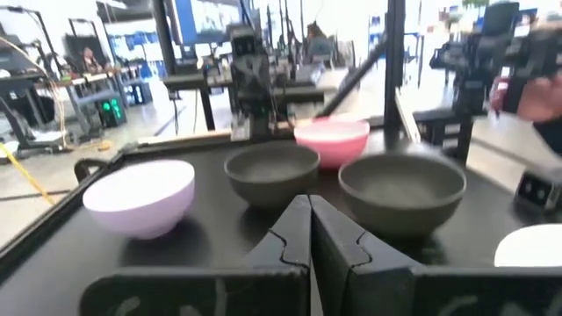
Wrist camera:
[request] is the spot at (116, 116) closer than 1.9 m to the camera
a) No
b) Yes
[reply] a
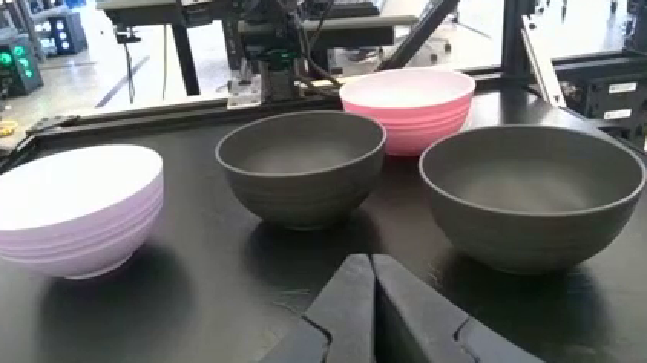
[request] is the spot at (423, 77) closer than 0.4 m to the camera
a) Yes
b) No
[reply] b
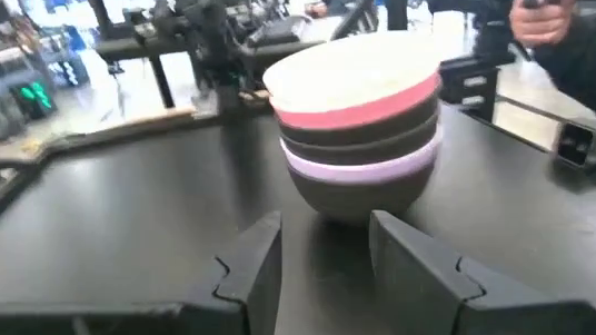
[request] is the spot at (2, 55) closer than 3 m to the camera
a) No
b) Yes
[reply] a
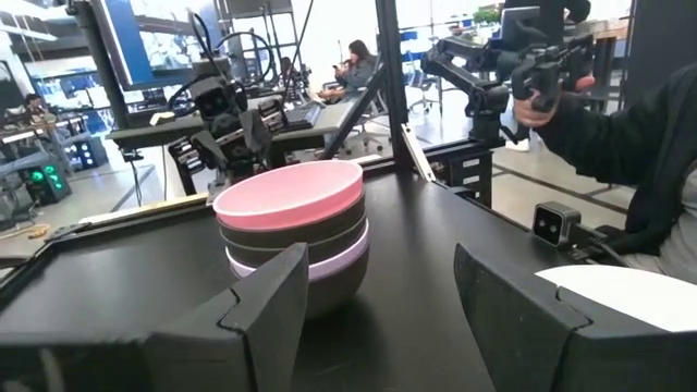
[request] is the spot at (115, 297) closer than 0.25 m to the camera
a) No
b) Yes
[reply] a
